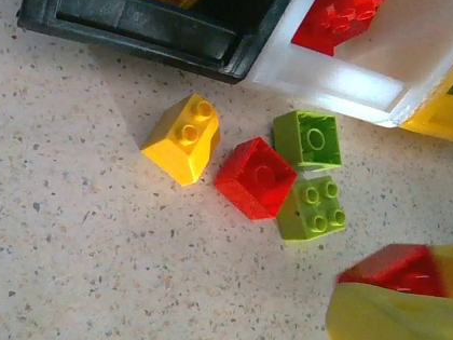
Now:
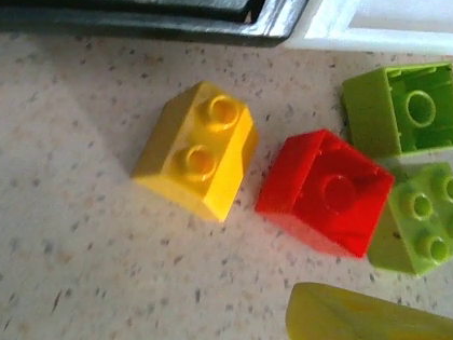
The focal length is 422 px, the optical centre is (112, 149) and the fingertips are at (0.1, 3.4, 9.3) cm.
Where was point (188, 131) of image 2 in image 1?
[183, 118]
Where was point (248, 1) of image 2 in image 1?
[223, 55]
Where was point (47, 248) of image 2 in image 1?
[84, 182]
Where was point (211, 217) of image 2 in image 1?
[187, 181]
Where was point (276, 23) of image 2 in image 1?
[237, 68]
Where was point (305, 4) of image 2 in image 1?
[254, 61]
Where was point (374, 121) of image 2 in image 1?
[288, 141]
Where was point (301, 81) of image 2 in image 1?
[248, 115]
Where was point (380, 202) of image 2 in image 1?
[288, 187]
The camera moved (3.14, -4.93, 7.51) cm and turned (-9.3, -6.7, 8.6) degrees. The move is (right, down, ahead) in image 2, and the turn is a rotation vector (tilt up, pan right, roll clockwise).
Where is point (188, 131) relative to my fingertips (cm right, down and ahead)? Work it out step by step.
In image 1: (183, 118)
Lens distortion: small
Corrected for the turn = (183, 118) rotated by (9.3, 6.7, -8.6) degrees = (227, 31)
Parallax in y = 31 − 131 = -100 px
Pixels from centre = 31 − 149 = -118 px
Depth = (focal length × move down − pixels from centre × move ahead) / parallax = (422 × (-4.93) − (-118) × 7.51) / (-100) = (-2080.46 − (-886.18)) / (-100) = -1194.28 / (-100) = 11.9 cm
Right of the camera = (x − centre x) × depth / focal length = (188 − 112) × 11.9 / 422 = 2.1 cm
Down from the camera = (y − centre y) × depth / focal length = (131 − 149) × 11.9 / 422 = -0.5 cm
From the fingertips = (right, down, depth) − fingertips = (2.1, -0.5, 11.9) − (0.1, 3.4, 9.3) = (2.0, -3.9, 2.6) cm
Between the fingers? no
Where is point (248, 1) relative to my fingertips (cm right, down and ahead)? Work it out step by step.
In image 1: (223, 55)
Lens distortion: small
Corrected for the turn = (223, 55) rotated by (9.3, 6.7, -8.6) degrees = (263, -47)
Parallax in y = -47 − 1 = -48 px
Pixels from centre = -47 − 149 = -196 px
Depth = (focal length × move down − pixels from centre × move ahead) / parallax = (422 × (-4.93) − (-196) × 7.51) / (-48) = (-2080.46 − (-1471.96)) / (-48) = -608.5 / (-48) = 12.7 cm
Right of the camera = (x − centre x) × depth / focal length = (248 − 112) × 12.7 / 422 = 4.1 cm
Down from the camera = (y − centre y) × depth / focal length = (1 − 149) × 12.7 / 422 = -4.5 cm
From the fingertips = (right, down, depth) − fingertips = (4.1, -4.5, 12.7) − (0.1, 3.4, 9.3) = (4.0, -7.9, 3.4) cm
Between the fingers? no
